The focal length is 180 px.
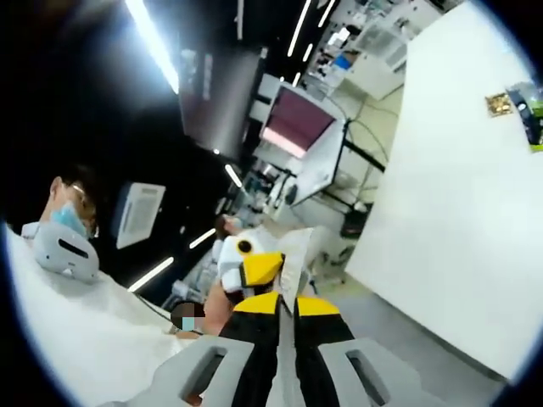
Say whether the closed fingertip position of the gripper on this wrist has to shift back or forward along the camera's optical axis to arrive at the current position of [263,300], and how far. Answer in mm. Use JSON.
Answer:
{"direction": "back", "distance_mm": 32}

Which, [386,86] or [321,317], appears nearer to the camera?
[321,317]

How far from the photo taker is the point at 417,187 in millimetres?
288

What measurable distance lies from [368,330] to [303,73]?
531.3cm

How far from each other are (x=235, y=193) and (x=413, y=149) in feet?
15.125

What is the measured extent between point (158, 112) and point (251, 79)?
89.10 inches

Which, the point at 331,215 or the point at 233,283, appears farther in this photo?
the point at 331,215

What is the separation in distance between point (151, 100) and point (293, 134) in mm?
2174

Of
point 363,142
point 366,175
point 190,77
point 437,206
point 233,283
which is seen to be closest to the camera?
point 233,283

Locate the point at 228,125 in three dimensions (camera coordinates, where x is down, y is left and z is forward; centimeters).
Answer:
(-35.0, 21.7, 64.1)

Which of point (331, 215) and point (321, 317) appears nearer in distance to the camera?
point (321, 317)

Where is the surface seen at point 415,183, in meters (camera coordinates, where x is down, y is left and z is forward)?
(-0.059, -0.276, 0.297)

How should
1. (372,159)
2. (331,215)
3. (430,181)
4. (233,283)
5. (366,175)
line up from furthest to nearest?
(366,175) > (331,215) > (372,159) > (430,181) > (233,283)

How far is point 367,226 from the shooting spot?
405 mm

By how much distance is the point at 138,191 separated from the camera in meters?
1.756

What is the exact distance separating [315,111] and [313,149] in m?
0.176

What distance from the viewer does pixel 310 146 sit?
69.6 cm

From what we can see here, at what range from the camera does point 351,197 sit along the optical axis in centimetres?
189.4

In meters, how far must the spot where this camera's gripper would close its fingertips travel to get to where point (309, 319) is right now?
0.049

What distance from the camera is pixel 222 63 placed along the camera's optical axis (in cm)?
38.1

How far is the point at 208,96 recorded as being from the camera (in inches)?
20.54

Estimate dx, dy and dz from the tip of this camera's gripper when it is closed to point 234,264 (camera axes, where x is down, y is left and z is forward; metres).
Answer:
(0.017, 0.078, 0.108)

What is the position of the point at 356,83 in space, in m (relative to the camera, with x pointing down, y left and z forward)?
(-1.960, -1.128, 2.055)

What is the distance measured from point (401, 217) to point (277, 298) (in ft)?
1.043

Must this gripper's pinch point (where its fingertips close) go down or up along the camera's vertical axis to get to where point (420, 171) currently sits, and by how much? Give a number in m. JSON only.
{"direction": "up", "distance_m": 0.140}

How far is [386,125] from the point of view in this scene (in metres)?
1.805

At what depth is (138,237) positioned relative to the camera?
1.989 meters
